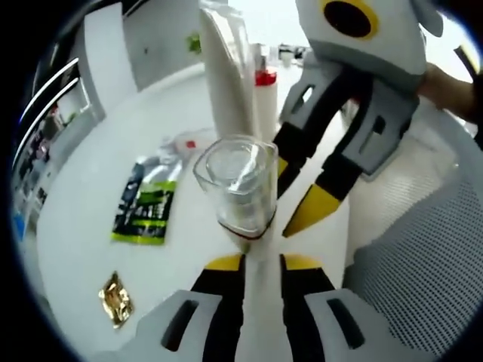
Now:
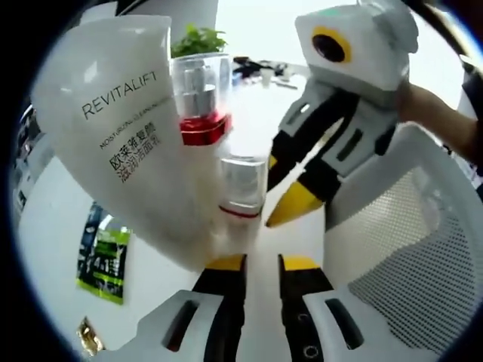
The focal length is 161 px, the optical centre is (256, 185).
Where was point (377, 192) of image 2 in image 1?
hidden
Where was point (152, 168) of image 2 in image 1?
[244, 83]
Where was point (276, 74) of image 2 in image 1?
[296, 57]
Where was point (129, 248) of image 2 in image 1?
[176, 193]
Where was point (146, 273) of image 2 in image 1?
[192, 212]
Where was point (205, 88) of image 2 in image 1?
[262, 54]
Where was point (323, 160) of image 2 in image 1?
moved
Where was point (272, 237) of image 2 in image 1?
[306, 177]
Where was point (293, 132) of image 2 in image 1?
moved
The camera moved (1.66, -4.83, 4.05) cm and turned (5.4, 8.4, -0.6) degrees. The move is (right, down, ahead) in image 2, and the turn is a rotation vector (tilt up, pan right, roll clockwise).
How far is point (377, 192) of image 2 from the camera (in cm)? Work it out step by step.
Same point in image 1: hidden, so can't triangulate
Depth by eye ≈ 15.4 cm
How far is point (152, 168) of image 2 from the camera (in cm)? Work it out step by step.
Same point in image 1: (244, 83)
Lens distortion: too large to triangulate
Depth by eye ≈ 4.6 cm
